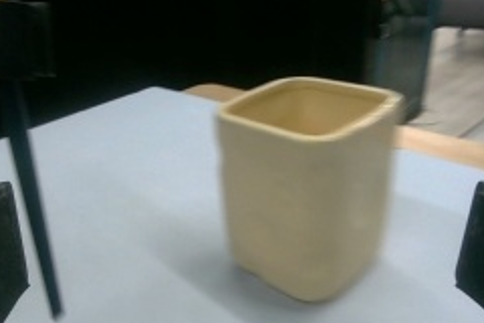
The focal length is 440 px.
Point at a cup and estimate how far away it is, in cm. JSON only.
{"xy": [321, 235], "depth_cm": 23.3}
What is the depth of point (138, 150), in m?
0.49
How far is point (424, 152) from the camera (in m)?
0.45
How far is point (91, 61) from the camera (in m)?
0.89
